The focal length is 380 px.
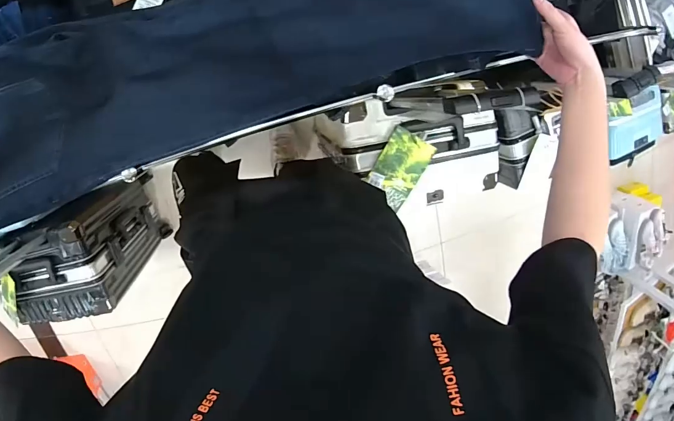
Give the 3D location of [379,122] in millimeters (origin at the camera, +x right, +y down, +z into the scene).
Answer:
(92, -181, 774)

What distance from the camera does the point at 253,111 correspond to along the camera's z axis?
1.623 ft

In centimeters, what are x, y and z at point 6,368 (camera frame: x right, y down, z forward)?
(-35.0, 18.9, 27.3)

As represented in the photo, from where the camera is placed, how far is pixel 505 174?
897 mm

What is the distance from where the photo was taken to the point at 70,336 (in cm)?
145.7

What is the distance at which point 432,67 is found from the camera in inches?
19.38

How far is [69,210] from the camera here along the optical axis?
97.4cm

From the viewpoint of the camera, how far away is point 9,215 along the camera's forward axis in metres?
0.386

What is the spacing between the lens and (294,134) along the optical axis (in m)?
1.273

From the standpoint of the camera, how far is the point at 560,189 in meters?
0.408

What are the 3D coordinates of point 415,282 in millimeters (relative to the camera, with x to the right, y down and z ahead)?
(68, 60, 314)

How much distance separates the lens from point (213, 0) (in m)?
0.408
